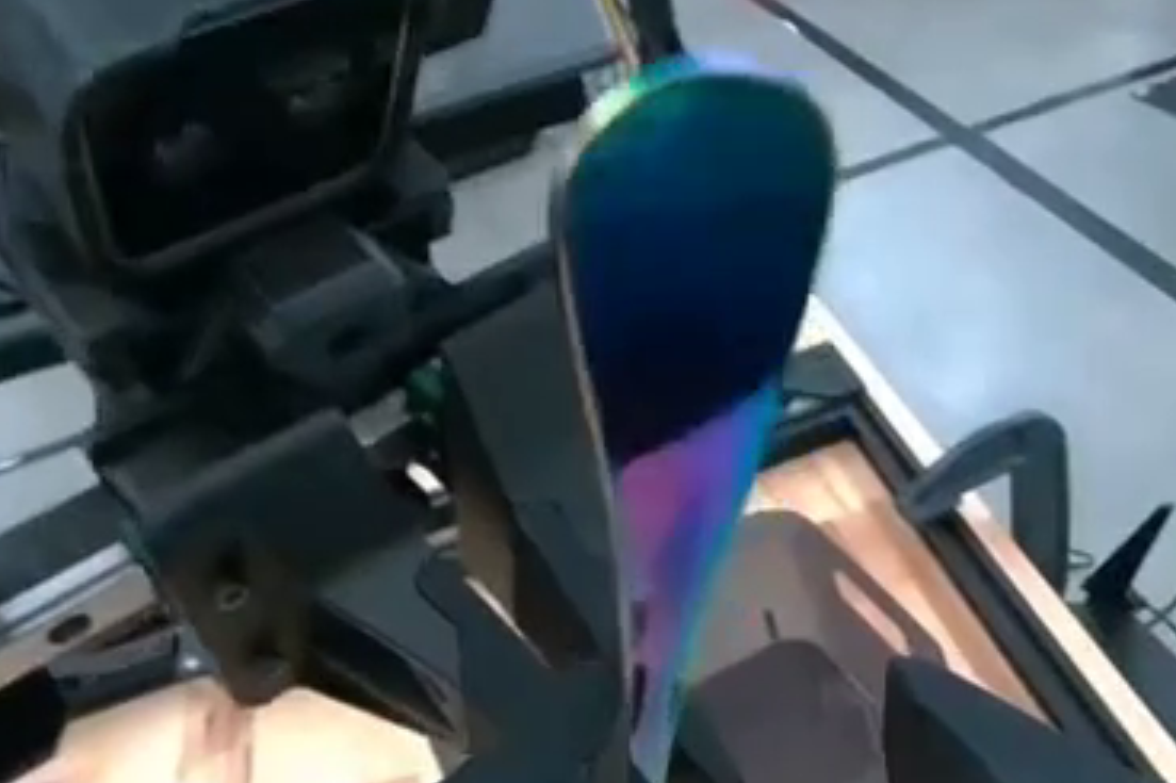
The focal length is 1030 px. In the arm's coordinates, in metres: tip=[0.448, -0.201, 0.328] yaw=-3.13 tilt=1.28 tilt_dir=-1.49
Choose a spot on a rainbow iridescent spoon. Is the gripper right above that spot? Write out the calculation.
Rainbow iridescent spoon: pixel (691, 196)
Where the gripper would land: (772, 691)
Offset right in the image ≈ 0.003 m
Offset up in the image ≈ 0.004 m
Image right, in the arm's axes = (cos(yaw), sin(yaw)) = (cos(-3.13), sin(-3.13)) = (-1.000, -0.012)
Image up, in the arm's axes = (-sin(yaw), cos(yaw)) = (0.012, -1.000)
Move = offset right × image right + offset up × image up = 0.003 × (-1.000, -0.012) + 0.004 × (0.012, -1.000) = (-0.003, -0.004) m
Goal = tip + move = (0.448, -0.201) + (-0.003, -0.004) = (0.445, -0.205) m
Length of the move = √((-0.003)² + (-0.004)²) = 0.005 m
Lined up (within 0.02 m)? 0.005 < 0.02, so yes
